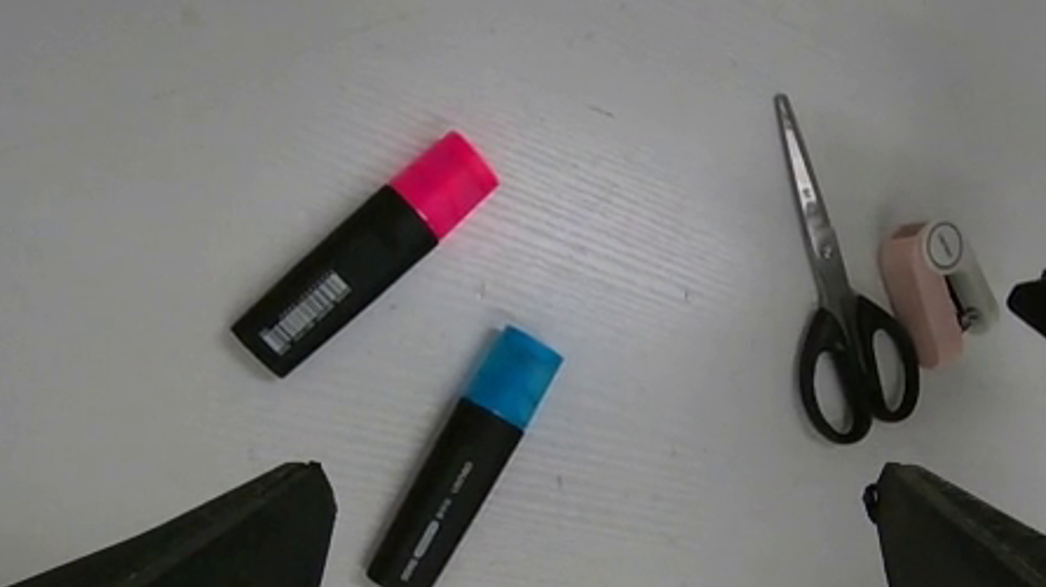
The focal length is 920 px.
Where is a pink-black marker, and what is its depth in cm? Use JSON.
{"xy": [399, 226], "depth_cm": 31.7}
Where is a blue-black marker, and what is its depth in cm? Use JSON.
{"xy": [493, 414], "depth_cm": 33.3}
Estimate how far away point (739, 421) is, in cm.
39.8
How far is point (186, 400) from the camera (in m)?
0.303
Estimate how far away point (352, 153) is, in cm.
32.4
